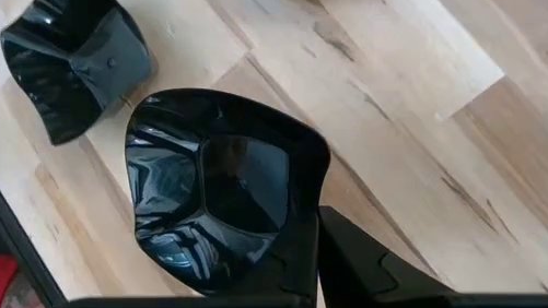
The distance from the camera to pixel (410, 34) is 7.2 inches.
The distance from the camera to pixel (511, 267) is 6.8 inches.
The distance from the camera to pixel (404, 83) is 7.3 inches.
